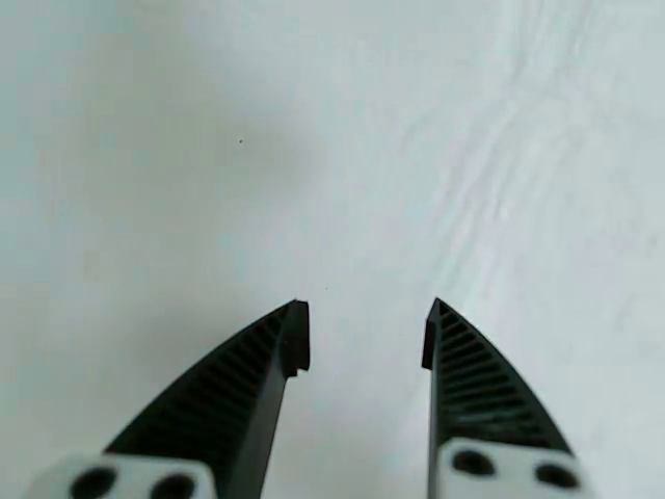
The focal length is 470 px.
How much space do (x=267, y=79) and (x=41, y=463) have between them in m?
0.231

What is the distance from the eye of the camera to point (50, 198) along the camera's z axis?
0.782 ft

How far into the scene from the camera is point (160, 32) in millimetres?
223

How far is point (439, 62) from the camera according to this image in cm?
20.1

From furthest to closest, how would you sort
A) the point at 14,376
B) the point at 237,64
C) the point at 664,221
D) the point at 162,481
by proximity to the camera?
the point at 14,376
the point at 237,64
the point at 664,221
the point at 162,481

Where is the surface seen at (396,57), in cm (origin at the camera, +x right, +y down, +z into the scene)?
(2.8, -8.4, 20.4)

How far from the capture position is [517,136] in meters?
0.197

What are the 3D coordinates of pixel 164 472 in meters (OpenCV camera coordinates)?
(-0.026, 0.035, 0.074)

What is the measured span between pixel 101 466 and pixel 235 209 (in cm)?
15.6

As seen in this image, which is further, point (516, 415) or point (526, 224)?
point (526, 224)

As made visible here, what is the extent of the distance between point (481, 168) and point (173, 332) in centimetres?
16.3

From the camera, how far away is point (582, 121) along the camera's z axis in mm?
193

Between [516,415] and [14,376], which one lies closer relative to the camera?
[516,415]

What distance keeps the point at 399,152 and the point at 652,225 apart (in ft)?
0.349

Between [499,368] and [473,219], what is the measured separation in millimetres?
112

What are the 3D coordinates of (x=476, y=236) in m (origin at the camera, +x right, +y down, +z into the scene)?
(0.062, -0.006, 0.203)

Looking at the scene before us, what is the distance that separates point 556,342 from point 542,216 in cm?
5.4

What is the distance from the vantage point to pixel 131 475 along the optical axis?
0.073 meters

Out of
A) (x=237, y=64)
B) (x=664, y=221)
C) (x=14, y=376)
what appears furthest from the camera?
(x=14, y=376)

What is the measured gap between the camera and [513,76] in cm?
19.6

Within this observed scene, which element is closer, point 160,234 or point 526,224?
point 526,224

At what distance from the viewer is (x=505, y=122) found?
7.78 inches

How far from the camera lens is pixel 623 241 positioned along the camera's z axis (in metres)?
0.193
